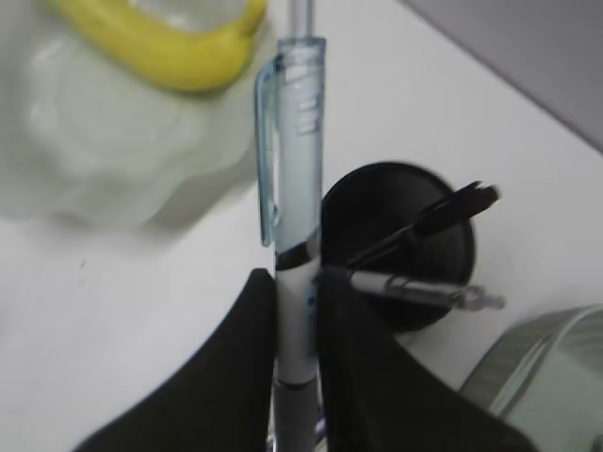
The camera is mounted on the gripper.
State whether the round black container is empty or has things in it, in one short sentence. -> The round black container has things in it.
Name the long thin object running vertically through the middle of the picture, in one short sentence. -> It is a pen with a clear, pale blue clip.
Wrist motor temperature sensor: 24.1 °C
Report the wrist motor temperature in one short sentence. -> The wrist motor temperature is 24.1 °C.
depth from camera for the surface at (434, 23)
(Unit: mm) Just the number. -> 367
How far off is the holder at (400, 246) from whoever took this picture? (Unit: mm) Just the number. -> 262
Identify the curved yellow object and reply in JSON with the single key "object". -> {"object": "banana"}
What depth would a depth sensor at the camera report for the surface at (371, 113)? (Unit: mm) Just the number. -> 351
